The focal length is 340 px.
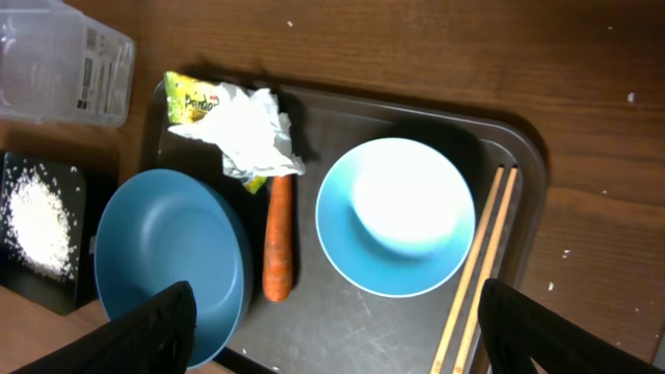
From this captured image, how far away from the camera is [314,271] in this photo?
0.330 m

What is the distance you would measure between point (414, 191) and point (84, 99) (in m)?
0.362

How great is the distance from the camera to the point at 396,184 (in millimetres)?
284

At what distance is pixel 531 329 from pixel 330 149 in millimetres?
262

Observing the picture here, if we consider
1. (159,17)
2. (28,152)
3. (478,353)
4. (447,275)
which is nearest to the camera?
(447,275)

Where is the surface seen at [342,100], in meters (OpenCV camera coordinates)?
(0.012, -0.079, 0.313)

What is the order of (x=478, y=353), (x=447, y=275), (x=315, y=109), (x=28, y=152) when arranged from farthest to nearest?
(x=28, y=152) → (x=315, y=109) → (x=478, y=353) → (x=447, y=275)

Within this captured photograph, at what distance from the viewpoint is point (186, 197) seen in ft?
1.222

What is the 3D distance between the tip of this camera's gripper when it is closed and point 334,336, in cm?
25.3

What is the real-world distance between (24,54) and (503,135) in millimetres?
464

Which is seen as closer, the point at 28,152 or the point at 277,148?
the point at 277,148

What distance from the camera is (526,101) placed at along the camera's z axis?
0.868 ft

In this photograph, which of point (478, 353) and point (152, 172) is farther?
point (152, 172)

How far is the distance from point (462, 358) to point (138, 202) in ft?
1.191

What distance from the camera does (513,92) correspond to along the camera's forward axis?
0.879ft

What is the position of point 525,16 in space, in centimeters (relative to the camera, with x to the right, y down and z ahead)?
(15.5, -13.4, 26.4)

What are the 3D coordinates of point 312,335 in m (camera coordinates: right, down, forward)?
(-0.017, 0.147, 0.331)

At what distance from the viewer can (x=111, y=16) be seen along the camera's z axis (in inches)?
17.09

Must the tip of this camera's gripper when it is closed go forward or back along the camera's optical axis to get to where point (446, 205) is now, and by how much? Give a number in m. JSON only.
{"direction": "forward", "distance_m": 0.175}

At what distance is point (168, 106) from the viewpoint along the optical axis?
1.207 feet

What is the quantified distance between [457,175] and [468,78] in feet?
0.306

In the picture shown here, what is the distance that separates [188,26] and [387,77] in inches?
9.67

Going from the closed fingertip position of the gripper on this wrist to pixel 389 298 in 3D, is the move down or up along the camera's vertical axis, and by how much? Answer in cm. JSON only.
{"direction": "down", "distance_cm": 6.7}

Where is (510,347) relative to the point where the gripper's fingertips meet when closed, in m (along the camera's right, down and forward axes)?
(0.045, 0.005, -0.013)

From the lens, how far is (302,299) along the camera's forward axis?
334mm

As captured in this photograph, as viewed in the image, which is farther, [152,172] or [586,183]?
[152,172]

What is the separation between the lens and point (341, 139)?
12.52 inches
